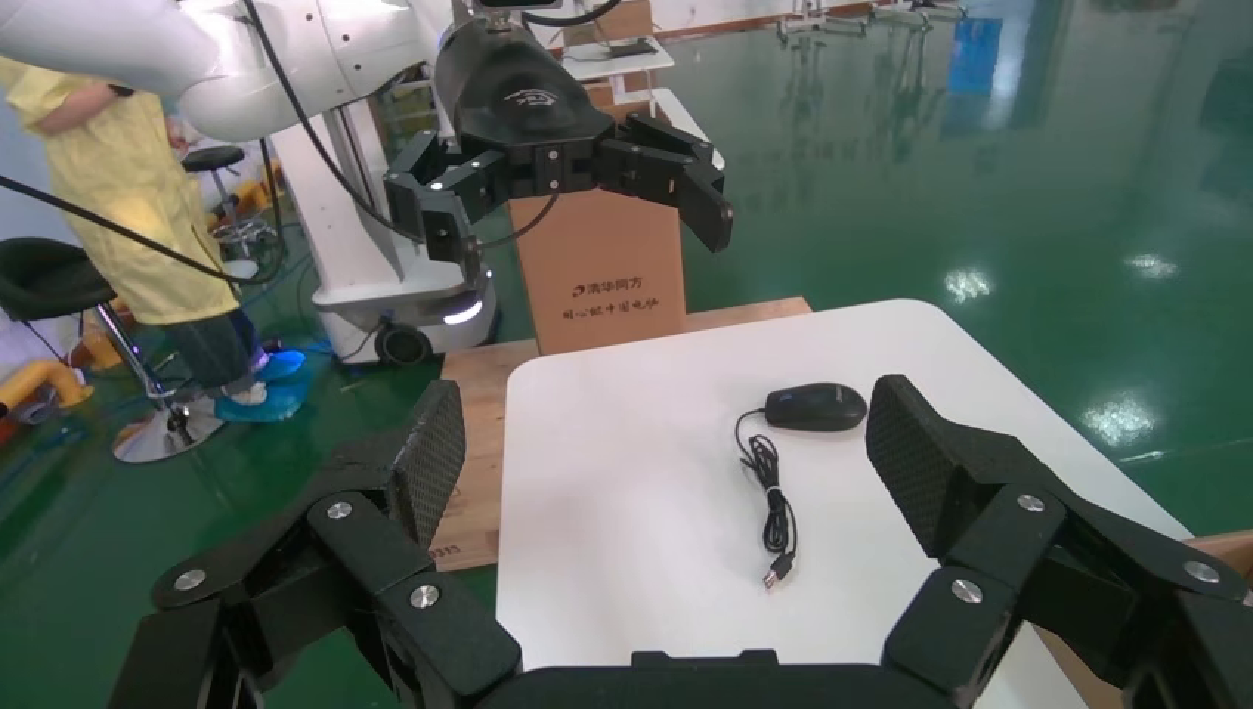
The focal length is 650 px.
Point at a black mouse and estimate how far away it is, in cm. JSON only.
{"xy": [816, 406], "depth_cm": 67.5}
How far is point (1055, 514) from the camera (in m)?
0.094
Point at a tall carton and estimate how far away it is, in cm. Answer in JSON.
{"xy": [599, 282], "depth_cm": 156.0}
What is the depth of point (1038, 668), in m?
0.464
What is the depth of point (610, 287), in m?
1.571
